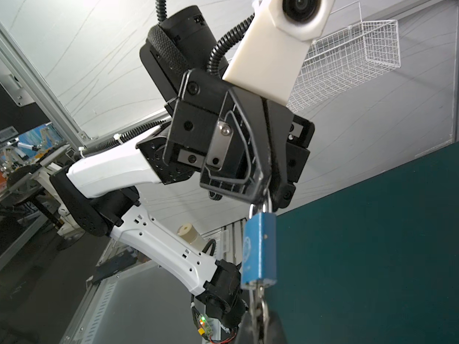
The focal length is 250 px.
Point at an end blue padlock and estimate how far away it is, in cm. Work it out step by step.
Position in the image: (259, 231)
Edges: (242, 250), (276, 250)
Size in pixels = 276 − 242 = 34 px
True size ≈ 1.4 cm
Distance = focal length × true size / size in pixels = 250 × 1.4 / 34 = 10.3 cm
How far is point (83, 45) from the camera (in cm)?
56.3
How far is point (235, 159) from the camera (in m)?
0.160
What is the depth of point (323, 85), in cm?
64.2
